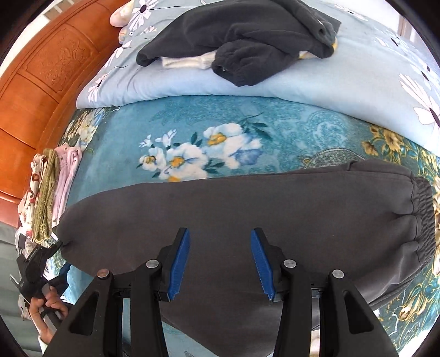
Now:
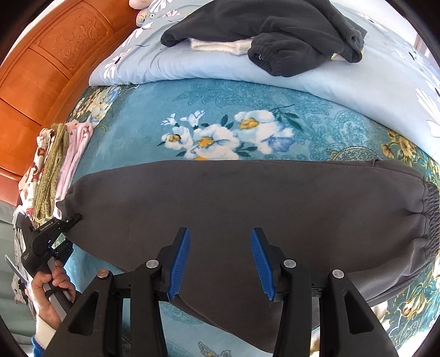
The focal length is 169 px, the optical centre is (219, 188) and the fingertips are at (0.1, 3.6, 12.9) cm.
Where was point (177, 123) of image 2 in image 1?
[152, 145]
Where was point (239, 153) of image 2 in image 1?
[207, 170]
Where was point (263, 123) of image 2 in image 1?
[230, 137]
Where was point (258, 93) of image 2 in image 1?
[227, 105]
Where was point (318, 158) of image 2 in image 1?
[288, 167]
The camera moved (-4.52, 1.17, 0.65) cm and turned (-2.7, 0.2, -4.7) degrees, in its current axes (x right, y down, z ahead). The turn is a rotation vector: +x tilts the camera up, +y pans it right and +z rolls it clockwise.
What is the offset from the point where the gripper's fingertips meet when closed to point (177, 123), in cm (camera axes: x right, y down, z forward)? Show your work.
Match in image 1: (152, 145)
Lens distortion: too large to triangulate
Estimated depth ≈ 29.8 cm
Right of the camera ≈ -8.0 cm
Down from the camera ≈ -12.3 cm
Offset = (right, down, depth) − fingertips = (-8.0, -12.3, 29.8) − (0.1, 3.6, 12.9) = (-8.1, -15.9, 16.9) cm
Would the fingertips close on that exact spot? no
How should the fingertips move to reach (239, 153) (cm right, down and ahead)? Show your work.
Match in image 1: (207, 170)
Lens distortion: small
Corrected for the turn = (207, 170) rotated by (2.7, -0.2, 4.7) degrees = (208, 161)
Parallax in x = 208 − 239 = -31 px
Pixels from centre = 208 − 219 = -11 px
Depth = (focal length × move right − pixels from centre × move ahead) / parallax = (169 × (-4.52) − (-11) × 0.65) / (-31) = (-763.88 − (-7.15)) / (-31) = -756.73 / (-31) = 24.4 cm
Right of the camera ≈ 3.0 cm
Down from the camera ≈ -5.2 cm
Offset = (right, down, depth) − fingertips = (3.0, -5.2, 24.4) − (0.1, 3.6, 12.9) = (2.9, -8.8, 11.5) cm
Would the fingertips close on that exact spot? no
